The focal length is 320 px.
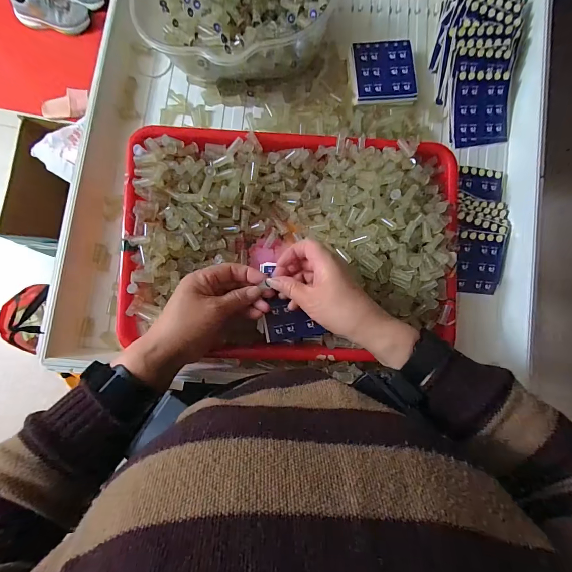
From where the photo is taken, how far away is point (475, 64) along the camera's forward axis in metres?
0.434

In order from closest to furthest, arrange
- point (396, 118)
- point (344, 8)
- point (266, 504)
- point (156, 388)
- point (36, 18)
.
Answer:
1. point (266, 504)
2. point (156, 388)
3. point (396, 118)
4. point (344, 8)
5. point (36, 18)

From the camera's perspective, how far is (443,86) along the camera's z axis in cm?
44.5

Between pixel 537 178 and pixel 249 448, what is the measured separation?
0.477 metres

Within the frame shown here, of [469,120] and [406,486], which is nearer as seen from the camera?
[406,486]

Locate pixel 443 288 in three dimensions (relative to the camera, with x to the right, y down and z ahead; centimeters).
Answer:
(18.8, 0.3, 38.5)

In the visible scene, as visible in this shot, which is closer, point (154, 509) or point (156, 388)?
point (154, 509)

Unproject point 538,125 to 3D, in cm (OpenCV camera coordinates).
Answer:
(32.7, -20.8, 42.6)

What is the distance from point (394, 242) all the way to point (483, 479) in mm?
252

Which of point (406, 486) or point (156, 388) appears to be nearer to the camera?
point (406, 486)

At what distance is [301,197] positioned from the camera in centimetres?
40.2

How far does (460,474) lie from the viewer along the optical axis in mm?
187

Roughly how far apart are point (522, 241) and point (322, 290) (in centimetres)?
30.3

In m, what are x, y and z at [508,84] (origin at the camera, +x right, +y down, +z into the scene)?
(0.303, -0.274, 0.449)

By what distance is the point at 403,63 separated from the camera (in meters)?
0.442

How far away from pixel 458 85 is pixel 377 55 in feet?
0.375

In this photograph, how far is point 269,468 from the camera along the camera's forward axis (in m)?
0.174

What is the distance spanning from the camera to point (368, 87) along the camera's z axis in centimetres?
43.3

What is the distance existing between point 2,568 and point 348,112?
52.7 cm

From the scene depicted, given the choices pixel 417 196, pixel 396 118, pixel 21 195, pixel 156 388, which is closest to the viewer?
pixel 156 388

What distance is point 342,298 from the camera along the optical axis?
0.988ft

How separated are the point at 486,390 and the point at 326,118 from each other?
1.163ft

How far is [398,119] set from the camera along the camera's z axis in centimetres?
42.4
